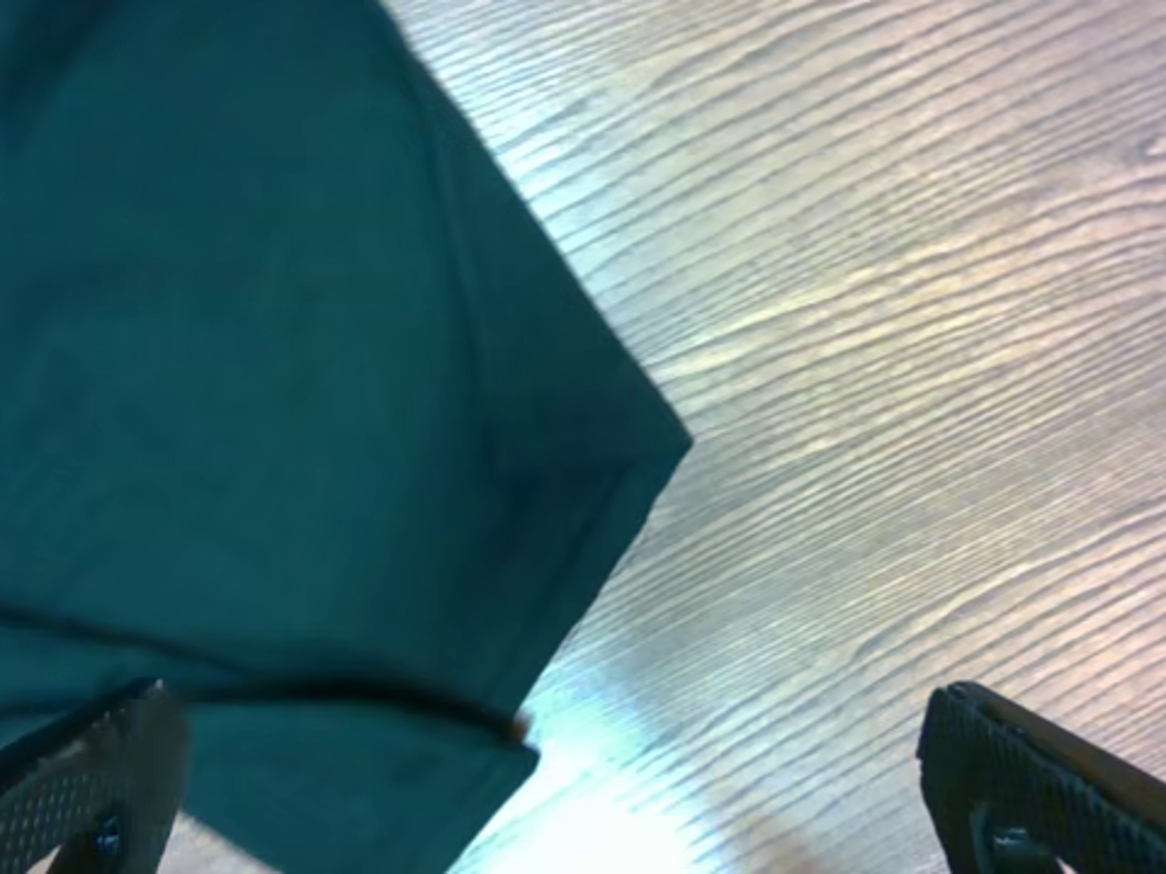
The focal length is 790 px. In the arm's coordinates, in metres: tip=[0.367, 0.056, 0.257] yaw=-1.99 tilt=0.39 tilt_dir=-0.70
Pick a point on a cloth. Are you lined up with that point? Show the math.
Cloth: at (236, 440)
Where the gripper would land: (489, 477)
Error right in the picture ≈ -0.112 m
Error up in the picture ≈ 0.017 m
Picture right, in the arm's axes = (cos(yaw), sin(yaw)) = (cos(-1.99), sin(-1.99)) = (-0.407, -0.913)
Picture up, in the arm's axes = (-sin(yaw), cos(yaw)) = (0.913, -0.407)
Move = error right * picture right + error up * picture up = -0.112 * (-0.407, -0.913) + 0.017 * (0.913, -0.407) = (0.061, 0.095) m
New position = tip + move = (0.367, 0.056) + (0.061, 0.095) = (0.428, 0.151) m
Length of the move = sqrt(0.061^2 + 0.095^2) = 0.113 m
Lined up (within 0.02 m)? 0.113 >= 0.02, so no
